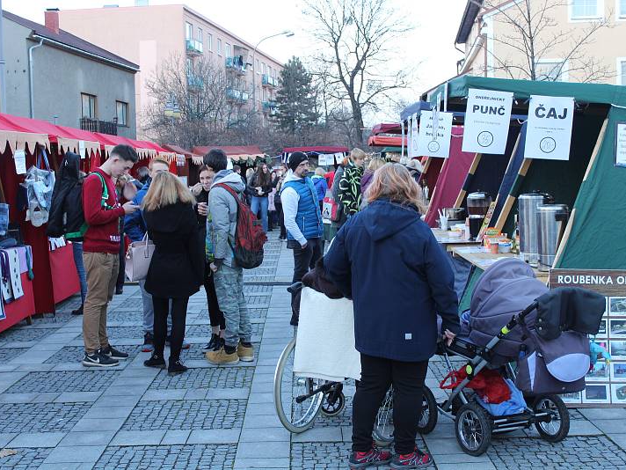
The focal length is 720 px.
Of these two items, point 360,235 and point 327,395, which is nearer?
point 360,235

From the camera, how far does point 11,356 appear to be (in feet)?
23.5

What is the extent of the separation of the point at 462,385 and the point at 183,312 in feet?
9.00

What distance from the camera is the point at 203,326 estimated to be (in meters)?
8.34

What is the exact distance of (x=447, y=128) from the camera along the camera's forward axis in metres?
8.53

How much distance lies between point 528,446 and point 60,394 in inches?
144

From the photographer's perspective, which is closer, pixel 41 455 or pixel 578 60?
pixel 41 455

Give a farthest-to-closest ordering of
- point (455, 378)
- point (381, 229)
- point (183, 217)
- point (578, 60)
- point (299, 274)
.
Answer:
point (578, 60) > point (299, 274) > point (183, 217) > point (455, 378) > point (381, 229)

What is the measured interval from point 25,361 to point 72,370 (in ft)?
2.14

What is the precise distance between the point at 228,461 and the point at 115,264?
2.76m

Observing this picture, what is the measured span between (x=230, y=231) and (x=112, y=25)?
178 feet

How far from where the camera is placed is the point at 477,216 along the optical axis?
8.07 meters

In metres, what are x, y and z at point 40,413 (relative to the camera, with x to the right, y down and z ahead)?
(-2.05, 1.34, 5.46)

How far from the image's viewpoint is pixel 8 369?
6698mm

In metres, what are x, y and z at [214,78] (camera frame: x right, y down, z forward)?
(-5.57, -8.87, 41.21)

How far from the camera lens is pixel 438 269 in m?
3.93

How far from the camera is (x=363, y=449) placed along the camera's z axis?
4.25m

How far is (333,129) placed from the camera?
5559 centimetres

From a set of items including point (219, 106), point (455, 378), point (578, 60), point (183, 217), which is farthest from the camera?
point (219, 106)

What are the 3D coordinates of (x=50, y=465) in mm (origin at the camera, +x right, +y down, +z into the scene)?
(-1605, 1406, 4440)

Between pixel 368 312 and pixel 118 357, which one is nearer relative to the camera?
pixel 368 312

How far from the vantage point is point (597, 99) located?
5.84 meters

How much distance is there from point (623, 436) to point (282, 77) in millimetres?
61877
